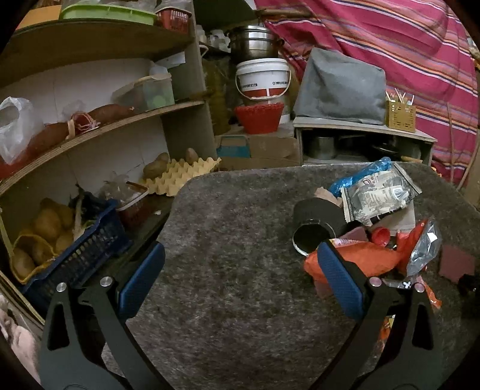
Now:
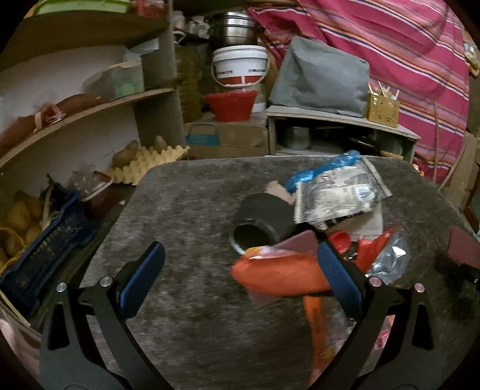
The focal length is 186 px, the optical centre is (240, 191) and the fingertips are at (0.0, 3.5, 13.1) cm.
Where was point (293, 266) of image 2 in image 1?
[357, 254]
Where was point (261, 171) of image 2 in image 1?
[303, 179]
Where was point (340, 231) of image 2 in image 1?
[381, 227]
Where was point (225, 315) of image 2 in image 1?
[294, 308]
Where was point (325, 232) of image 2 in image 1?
[368, 230]
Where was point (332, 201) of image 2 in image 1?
[375, 201]
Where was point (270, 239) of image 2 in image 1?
[331, 235]
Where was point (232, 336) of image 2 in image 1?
[302, 326]
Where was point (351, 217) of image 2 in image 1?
[391, 213]
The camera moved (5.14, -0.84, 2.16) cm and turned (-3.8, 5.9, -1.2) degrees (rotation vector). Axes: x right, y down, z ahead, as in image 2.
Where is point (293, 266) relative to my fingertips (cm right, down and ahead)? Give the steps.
Match in image 1: (357, 254)
Lens distortion: too large to triangulate
Depth by eye ≈ 13.6 cm
Right of the camera ≈ 4.3 cm
Down from the camera ≈ 6.0 cm
Offset = (right, down, depth) - fingertips = (4.3, 6.0, 13.6) - (0.0, 3.5, 13.1) = (4.3, 2.5, 0.5) cm
Between the fingers? no
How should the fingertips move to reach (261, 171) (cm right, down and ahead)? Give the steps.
Match in image 1: (303, 179)
Lens distortion: too large to triangulate
Depth by eye ≈ 36.9 cm
Right of the camera = (x - centre x) * depth / focal length = (261 - 240) * 36.9 / 186 = 4.2 cm
Down from the camera = (y - centre y) * depth / focal length = (171 - 191) * 36.9 / 186 = -4.0 cm
Offset = (right, down, depth) - fingertips = (4.2, -4.0, 36.9) - (0.0, 3.5, 13.1) = (4.2, -7.5, 23.8) cm
Between the fingers? no
